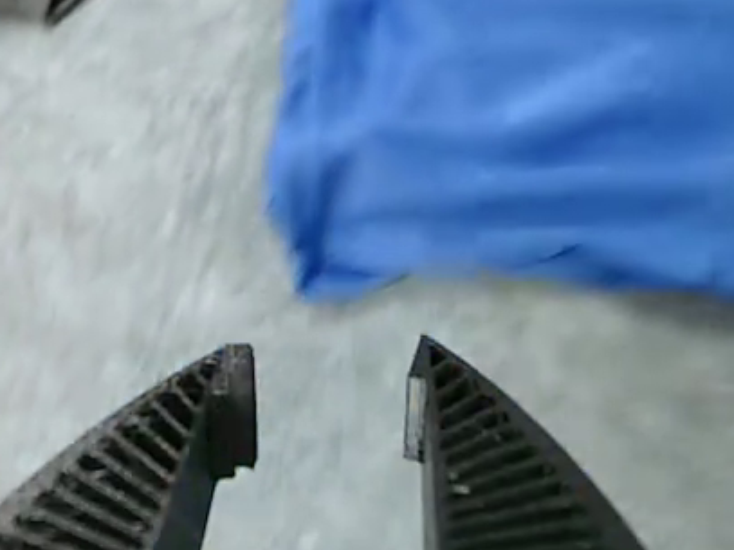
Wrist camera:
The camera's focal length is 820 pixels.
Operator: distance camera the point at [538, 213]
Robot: 30.8 centimetres
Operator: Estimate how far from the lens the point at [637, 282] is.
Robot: 31.6 centimetres
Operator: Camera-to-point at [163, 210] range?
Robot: 32.7 centimetres
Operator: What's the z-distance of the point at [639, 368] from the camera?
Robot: 31.1 centimetres
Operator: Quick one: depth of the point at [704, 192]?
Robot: 31.0 centimetres
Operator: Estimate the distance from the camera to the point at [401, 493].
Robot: 30.2 centimetres
